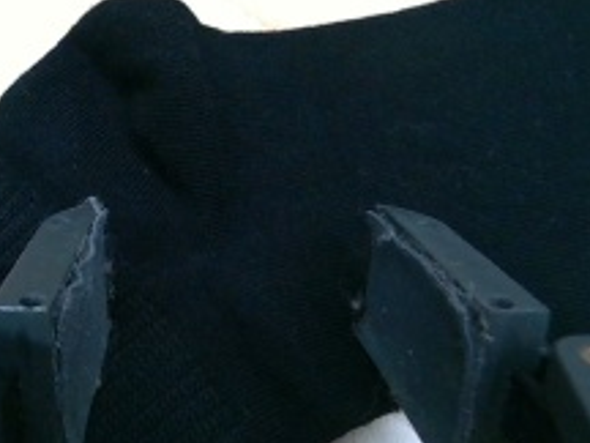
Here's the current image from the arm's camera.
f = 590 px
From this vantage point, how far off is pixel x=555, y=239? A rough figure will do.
11 cm

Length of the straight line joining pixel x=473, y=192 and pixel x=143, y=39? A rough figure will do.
7 cm

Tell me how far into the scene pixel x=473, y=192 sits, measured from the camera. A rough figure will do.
12 cm

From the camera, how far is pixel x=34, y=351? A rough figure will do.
6 cm

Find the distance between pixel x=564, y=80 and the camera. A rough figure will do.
13 cm

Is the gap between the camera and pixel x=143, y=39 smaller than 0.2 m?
yep

